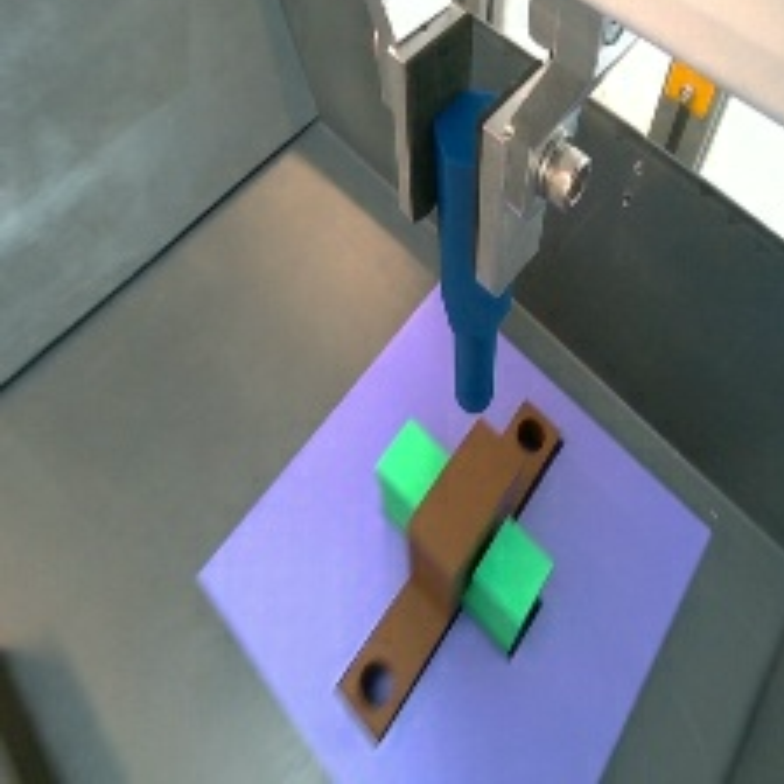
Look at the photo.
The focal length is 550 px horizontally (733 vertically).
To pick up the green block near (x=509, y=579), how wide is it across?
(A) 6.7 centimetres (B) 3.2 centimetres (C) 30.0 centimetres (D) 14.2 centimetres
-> (B)
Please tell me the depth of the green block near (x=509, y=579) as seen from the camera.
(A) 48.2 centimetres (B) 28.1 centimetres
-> (B)
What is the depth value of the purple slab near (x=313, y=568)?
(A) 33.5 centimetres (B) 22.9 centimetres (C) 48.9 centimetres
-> (A)
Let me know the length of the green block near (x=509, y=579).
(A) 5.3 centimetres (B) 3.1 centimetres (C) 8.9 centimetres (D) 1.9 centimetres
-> (A)
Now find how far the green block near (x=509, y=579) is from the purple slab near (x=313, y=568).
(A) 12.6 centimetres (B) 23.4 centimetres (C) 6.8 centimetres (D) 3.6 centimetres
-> (A)
